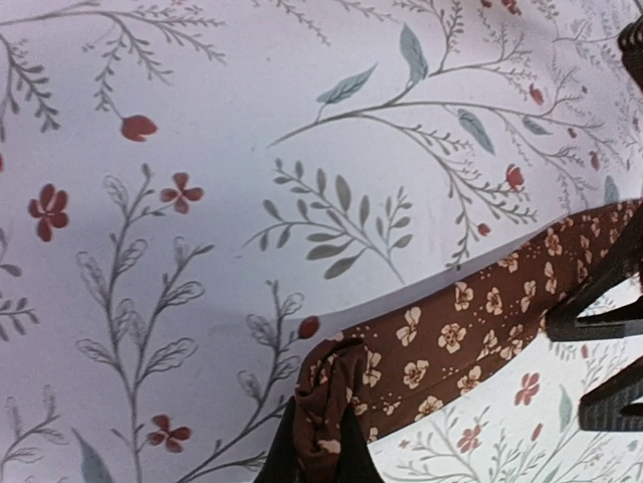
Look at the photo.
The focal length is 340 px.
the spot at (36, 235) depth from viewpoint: 0.08 meters
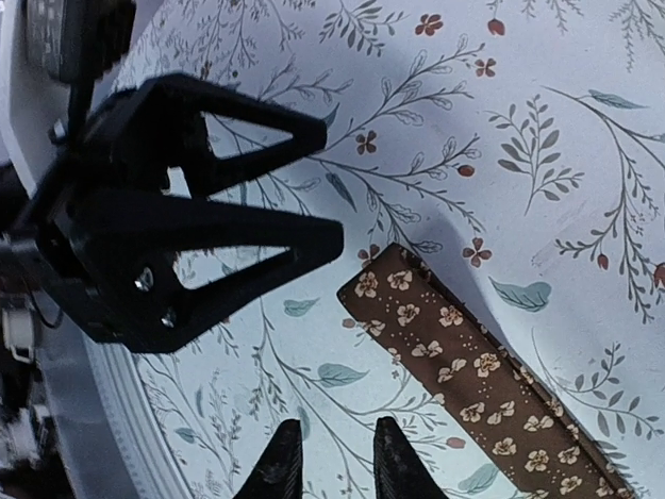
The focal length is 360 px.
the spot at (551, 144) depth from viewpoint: 0.14 meters
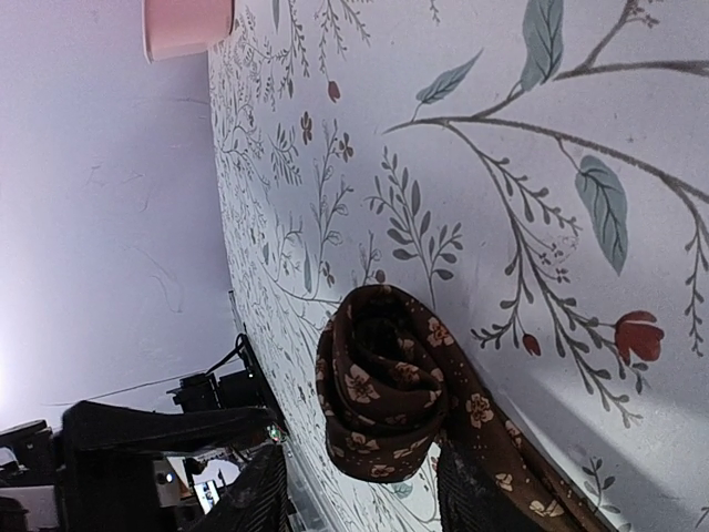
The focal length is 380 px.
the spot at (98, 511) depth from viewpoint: 0.10 meters
